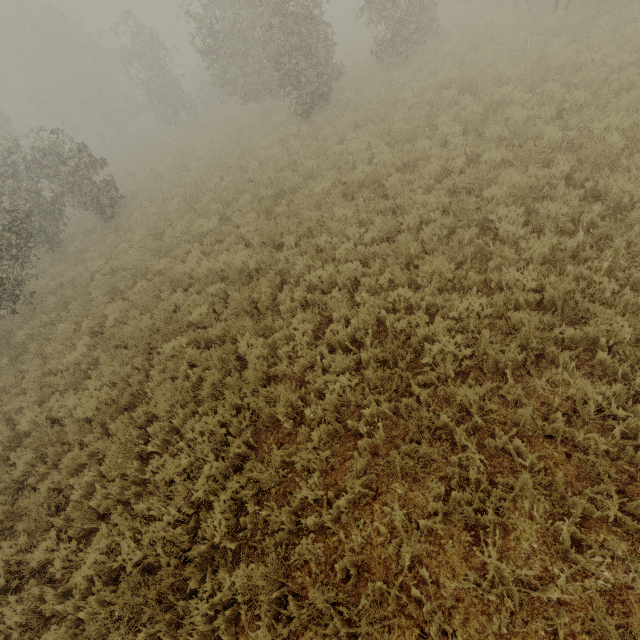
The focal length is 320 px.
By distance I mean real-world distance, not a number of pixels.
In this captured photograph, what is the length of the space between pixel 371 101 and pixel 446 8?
14215mm

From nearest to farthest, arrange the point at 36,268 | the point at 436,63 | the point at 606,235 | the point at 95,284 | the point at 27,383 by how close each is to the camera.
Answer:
the point at 606,235
the point at 27,383
the point at 95,284
the point at 436,63
the point at 36,268

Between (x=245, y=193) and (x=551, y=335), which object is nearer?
(x=551, y=335)

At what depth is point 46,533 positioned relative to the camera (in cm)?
509

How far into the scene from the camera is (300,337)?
5672mm

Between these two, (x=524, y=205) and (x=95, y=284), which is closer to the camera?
(x=524, y=205)

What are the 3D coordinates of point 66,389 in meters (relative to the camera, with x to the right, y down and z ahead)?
(-6.19, 1.70, 7.81)

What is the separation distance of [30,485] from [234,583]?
5.04 meters

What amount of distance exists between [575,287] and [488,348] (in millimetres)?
1503

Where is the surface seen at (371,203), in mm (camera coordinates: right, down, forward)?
(1315, -2975, 8172)

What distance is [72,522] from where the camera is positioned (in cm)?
536

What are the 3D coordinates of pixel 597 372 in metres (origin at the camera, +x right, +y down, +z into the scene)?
(3.53, 0.67, 4.07)

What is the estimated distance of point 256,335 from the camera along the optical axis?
661 cm

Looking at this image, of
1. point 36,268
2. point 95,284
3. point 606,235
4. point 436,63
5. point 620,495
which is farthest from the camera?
point 36,268

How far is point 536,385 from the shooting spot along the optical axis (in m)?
4.10

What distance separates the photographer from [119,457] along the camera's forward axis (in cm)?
534

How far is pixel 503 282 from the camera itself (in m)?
5.06

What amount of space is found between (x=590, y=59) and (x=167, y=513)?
15630 mm

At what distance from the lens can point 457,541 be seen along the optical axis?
3.47 meters

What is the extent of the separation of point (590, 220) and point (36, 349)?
1309cm

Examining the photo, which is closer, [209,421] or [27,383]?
[209,421]

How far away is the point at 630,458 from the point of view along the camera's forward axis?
11.0 feet
